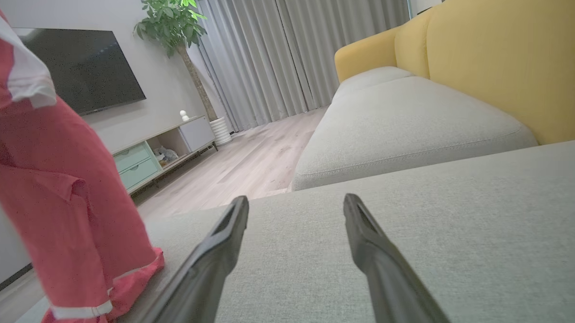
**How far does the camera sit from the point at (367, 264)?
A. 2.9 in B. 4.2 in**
A.

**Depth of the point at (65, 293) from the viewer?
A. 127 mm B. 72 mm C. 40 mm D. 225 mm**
D.

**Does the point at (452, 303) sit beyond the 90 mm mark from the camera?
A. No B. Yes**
B.

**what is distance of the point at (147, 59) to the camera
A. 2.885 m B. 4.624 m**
A.

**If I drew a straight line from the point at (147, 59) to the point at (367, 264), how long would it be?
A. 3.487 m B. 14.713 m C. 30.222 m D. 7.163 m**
A.

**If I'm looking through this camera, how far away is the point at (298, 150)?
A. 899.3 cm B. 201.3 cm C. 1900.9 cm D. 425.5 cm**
B.

